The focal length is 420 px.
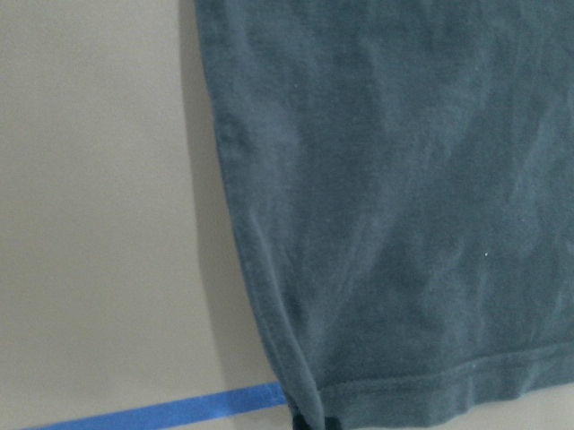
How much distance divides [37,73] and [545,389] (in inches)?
10.13

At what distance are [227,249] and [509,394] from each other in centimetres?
15.3

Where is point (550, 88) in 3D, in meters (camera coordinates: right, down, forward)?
(0.119, -0.059, 0.188)

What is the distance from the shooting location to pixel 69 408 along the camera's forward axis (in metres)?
0.146

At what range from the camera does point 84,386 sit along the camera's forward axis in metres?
0.147

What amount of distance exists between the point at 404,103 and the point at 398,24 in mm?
31

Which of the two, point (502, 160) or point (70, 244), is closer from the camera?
point (70, 244)

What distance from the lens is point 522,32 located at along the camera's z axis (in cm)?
18.2

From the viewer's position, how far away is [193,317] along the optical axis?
15.5 centimetres

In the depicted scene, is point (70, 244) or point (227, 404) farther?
point (227, 404)

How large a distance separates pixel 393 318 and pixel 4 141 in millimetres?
157

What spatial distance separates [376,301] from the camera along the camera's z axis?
17.4 cm

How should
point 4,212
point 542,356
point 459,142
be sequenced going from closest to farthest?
1. point 4,212
2. point 459,142
3. point 542,356

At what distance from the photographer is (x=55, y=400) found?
0.473ft

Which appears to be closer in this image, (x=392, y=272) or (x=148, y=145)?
(x=148, y=145)

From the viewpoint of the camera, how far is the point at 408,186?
0.172 m

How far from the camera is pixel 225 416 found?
16.2 cm

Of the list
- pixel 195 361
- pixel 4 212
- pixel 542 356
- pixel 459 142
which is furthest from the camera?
pixel 542 356

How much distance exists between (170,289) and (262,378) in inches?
2.00

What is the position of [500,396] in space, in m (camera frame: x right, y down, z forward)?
(0.100, 0.085, 0.196)

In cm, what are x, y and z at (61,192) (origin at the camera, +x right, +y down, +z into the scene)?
(-7.5, -0.8, 13.9)

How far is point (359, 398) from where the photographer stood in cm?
17.7

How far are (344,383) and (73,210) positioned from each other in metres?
0.125
